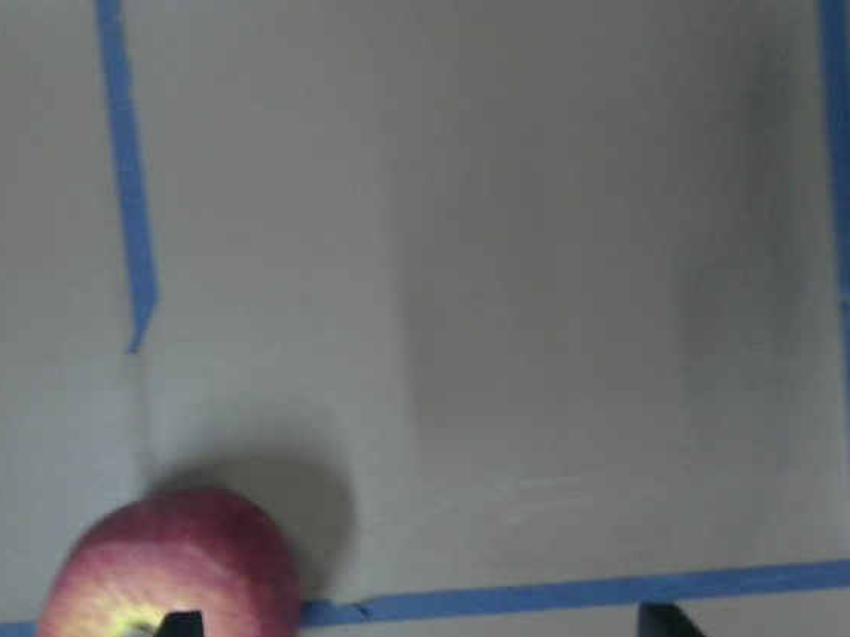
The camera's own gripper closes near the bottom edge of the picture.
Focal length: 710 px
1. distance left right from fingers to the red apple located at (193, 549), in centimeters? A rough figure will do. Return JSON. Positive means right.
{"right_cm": -6}
